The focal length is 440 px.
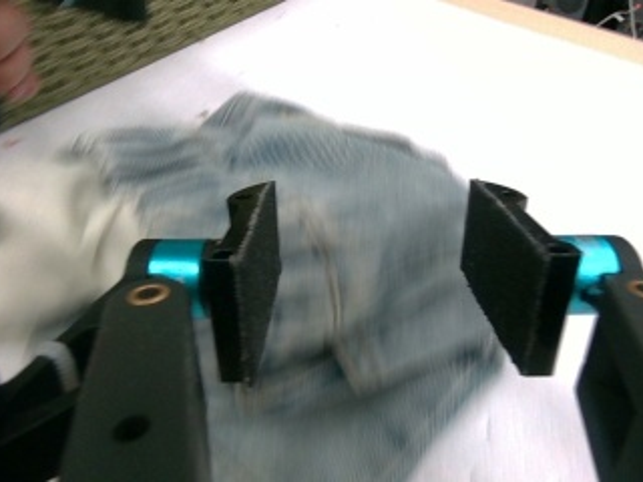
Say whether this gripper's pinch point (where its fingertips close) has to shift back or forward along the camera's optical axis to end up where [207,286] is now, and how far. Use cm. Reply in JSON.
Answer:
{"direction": "back", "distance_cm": 2.9}

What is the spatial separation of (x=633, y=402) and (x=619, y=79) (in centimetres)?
31.2

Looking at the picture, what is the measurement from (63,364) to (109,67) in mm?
341

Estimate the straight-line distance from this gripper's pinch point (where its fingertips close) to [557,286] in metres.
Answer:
0.045

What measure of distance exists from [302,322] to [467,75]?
0.233 metres

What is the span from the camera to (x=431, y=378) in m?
0.166

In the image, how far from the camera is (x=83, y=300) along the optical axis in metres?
0.198

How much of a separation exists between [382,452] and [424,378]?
0.033 meters

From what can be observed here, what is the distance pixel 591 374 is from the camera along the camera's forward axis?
7.5 cm

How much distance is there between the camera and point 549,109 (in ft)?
0.908

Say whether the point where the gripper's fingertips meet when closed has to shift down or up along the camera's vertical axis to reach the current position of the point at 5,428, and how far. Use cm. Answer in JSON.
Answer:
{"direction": "down", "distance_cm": 1.8}

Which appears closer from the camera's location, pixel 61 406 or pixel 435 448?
pixel 61 406

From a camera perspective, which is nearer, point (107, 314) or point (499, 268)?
point (107, 314)

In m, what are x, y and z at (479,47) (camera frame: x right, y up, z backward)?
(0.123, 0.151, -0.335)

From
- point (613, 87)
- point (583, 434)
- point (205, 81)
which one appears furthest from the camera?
point (205, 81)

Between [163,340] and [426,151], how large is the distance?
227mm

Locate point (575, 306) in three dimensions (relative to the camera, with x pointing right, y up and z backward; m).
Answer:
(0.049, -0.013, -0.082)

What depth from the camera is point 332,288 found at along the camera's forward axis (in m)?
0.184

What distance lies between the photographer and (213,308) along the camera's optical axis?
0.273 ft

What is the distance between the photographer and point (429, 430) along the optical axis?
15.4cm

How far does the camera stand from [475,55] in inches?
12.91

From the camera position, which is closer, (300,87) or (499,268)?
(499,268)

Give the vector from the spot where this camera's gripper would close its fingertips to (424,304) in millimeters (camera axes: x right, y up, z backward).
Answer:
(31, -18, -71)

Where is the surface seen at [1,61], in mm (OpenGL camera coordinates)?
(-151, 85, -209)

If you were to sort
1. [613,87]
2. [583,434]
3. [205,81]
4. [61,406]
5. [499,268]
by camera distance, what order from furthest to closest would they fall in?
[205,81] → [613,87] → [583,434] → [499,268] → [61,406]

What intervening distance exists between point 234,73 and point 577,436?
0.323 metres

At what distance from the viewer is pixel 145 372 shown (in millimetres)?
59
